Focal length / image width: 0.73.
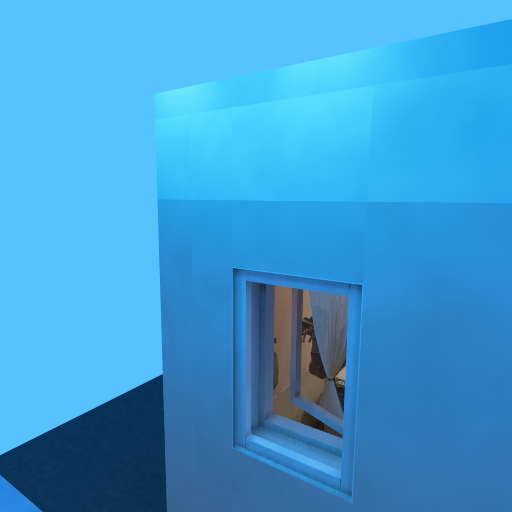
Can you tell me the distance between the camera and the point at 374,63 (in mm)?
1063

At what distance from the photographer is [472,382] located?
1.022 meters

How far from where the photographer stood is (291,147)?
4.050ft

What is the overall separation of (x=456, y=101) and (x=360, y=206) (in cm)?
35.7

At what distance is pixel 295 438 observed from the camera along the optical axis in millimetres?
1594

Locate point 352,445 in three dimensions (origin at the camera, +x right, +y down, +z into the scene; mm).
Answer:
(322, 632, 1264)

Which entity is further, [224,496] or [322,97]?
[224,496]

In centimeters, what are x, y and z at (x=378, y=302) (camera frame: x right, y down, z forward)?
(36.8, 14.0, 113.8)

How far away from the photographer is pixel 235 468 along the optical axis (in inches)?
60.81

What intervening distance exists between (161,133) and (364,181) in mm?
873

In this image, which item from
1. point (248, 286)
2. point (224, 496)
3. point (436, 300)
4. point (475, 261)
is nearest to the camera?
point (475, 261)

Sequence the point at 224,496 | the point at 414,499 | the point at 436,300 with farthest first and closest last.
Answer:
1. the point at 224,496
2. the point at 414,499
3. the point at 436,300

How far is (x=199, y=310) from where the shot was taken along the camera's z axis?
1.550 m

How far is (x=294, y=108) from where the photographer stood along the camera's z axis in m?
1.212

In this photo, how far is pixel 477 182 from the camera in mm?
961

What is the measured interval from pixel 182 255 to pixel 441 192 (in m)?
0.986

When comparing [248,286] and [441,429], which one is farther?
[248,286]

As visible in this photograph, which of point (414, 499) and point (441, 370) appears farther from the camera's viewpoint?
point (414, 499)

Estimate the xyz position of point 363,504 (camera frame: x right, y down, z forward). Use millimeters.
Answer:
(353, 816, 1246)

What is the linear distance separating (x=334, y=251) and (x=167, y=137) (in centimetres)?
83.4

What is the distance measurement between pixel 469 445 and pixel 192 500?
4.094ft

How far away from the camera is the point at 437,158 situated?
1004 mm

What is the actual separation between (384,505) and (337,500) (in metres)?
0.165
